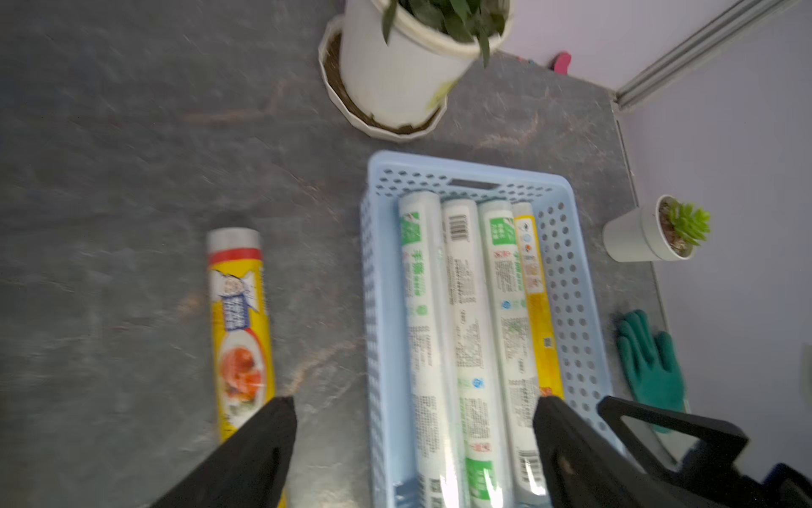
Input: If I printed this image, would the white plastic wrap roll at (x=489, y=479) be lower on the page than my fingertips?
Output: Yes.
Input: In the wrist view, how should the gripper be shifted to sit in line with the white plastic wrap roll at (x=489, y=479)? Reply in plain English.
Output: 7.6 centimetres to the right and 20.9 centimetres down should do it.
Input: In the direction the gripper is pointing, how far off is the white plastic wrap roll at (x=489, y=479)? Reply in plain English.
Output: About 8.4 centimetres.
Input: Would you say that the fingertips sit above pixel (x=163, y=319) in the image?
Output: No.
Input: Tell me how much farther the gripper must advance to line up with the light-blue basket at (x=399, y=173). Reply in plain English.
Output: About 21.8 centimetres.
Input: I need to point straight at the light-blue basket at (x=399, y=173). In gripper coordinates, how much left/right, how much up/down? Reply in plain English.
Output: The sideways and vertical offset from the gripper's axis to the light-blue basket at (x=399, y=173) is 0.8 centimetres to the left and 2.5 centimetres up.
